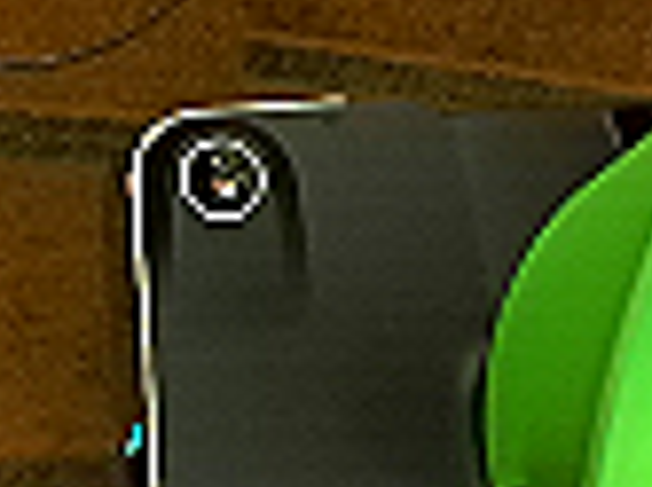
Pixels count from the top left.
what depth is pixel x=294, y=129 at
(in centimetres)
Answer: 50.4 centimetres
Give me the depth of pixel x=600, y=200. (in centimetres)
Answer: 14.3 centimetres
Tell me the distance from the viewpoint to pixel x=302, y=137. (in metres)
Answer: 0.504 metres
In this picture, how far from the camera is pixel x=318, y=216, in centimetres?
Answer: 49.8 centimetres
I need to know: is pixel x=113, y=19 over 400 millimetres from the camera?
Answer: yes
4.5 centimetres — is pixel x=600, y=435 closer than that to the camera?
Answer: no
